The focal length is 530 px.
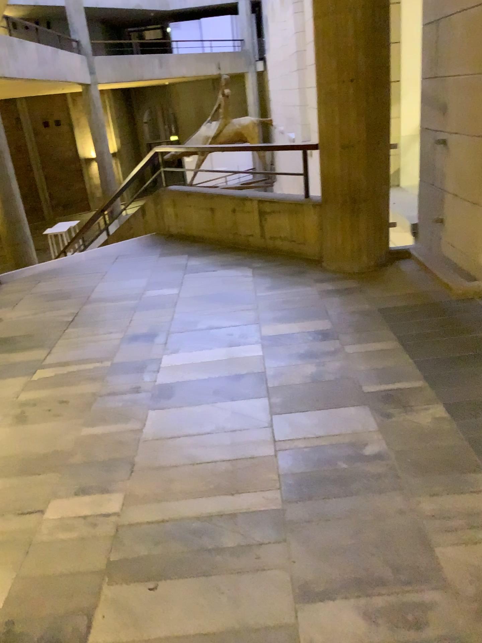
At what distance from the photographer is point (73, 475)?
2.22 metres

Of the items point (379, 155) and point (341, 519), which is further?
point (379, 155)

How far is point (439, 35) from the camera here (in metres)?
3.85

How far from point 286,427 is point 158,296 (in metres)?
2.08

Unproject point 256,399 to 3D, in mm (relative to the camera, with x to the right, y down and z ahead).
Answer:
(79, 415, 2611)

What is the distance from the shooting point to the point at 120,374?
3.01m

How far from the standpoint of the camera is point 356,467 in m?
2.06

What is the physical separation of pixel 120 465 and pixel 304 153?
3.04 metres

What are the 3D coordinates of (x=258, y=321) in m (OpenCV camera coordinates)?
(0.12, 0.05, 3.48)

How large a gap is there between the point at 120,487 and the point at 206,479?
1.11 feet

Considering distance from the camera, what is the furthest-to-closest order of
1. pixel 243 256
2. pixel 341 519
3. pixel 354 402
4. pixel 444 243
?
pixel 243 256 → pixel 444 243 → pixel 354 402 → pixel 341 519

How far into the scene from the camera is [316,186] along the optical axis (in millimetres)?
4422

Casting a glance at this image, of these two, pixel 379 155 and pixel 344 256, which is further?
pixel 344 256

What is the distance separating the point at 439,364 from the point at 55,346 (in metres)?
2.35

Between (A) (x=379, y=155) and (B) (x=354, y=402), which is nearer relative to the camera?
(B) (x=354, y=402)

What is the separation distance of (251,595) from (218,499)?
43 centimetres

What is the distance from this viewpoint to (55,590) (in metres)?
1.69

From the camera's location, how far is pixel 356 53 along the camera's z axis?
3.60 meters

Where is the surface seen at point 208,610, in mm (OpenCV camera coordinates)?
(-93, 868, 1569)

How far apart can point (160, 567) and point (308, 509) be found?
540mm

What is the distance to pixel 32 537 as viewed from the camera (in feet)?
6.27

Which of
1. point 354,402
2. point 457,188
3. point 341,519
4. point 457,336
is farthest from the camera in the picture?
point 457,188

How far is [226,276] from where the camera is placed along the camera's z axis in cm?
443
